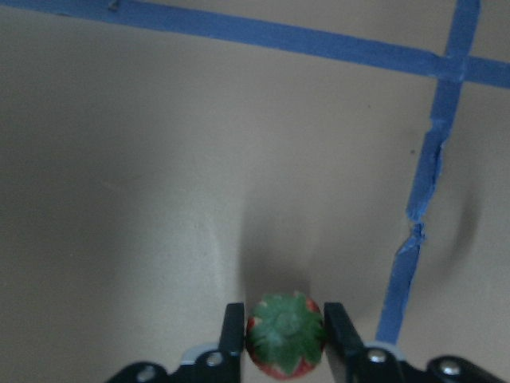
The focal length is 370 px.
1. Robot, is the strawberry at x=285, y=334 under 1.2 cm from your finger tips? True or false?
False
